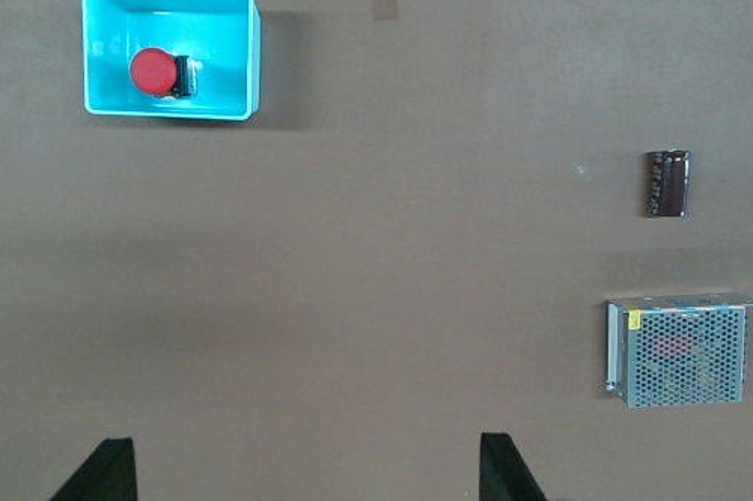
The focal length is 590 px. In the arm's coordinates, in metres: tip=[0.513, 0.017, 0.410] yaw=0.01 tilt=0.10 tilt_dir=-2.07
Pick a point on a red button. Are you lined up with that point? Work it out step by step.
Red button: pixel (154, 71)
Going straight down, the gripper lands at: (358, 217)
Gap right in the image ~ -0.167 m
Gap up in the image ~ 0.138 m
Image right, in the arm's axes = (cos(yaw), sin(yaw)) = (cos(0.01), sin(0.01)) = (1.000, 0.010)
Image up, in the arm's axes = (-sin(yaw), cos(yaw)) = (-0.010, 1.000)
Move = gap right * image right + gap up * image up = -0.167 * (1.000, 0.010) + 0.138 * (-0.010, 1.000) = (-0.168, 0.136) m
New position = tip + move = (0.513, 0.017) + (-0.168, 0.136) = (0.345, 0.153) m
Length of the move = sqrt((-0.168)**2 + 0.136**2) = 0.216 m
Lined up (within 0.02 m)? 0.216 >= 0.02, so no
